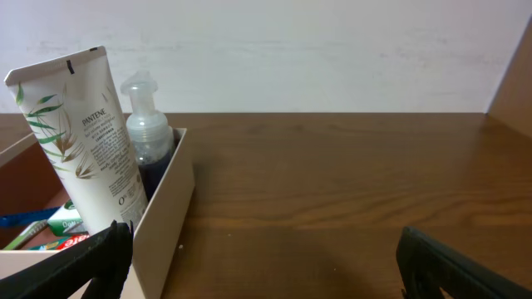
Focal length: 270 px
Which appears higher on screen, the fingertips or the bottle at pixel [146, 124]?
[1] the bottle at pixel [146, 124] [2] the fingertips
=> 1
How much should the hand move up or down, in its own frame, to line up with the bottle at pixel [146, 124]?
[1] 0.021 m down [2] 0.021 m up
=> 1
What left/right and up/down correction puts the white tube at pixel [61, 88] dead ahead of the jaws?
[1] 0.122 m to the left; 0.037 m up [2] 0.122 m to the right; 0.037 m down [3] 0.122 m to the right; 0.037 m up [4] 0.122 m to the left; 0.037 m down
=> 1
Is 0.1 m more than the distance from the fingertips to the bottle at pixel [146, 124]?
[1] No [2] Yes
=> 1
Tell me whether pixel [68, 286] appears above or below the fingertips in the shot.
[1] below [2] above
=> 1
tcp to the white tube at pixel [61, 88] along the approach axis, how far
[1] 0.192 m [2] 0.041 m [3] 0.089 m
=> 3
